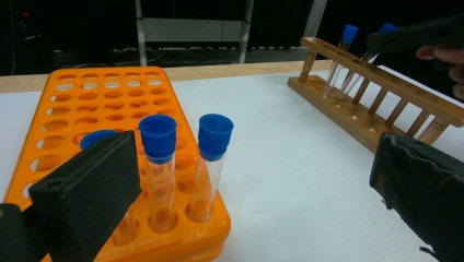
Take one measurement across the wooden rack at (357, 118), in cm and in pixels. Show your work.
Real size ≈ 21.5 cm
Opposite edges: (301, 73), (436, 139)
Size in the image = √((436 - 301)² + (139 - 73)²) = 150 px
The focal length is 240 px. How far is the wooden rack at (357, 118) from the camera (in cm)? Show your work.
Depth = focal length · real size / size in the image = 240 · 21.5 / 150 = 34.4 cm
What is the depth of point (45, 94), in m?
0.227
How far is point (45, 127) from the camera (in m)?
0.195
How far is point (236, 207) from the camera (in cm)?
21.3
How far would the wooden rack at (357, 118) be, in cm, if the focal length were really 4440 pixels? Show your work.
Depth = focal length · real size / size in the image = 4440 · 21.5 / 150 = 636.4 cm
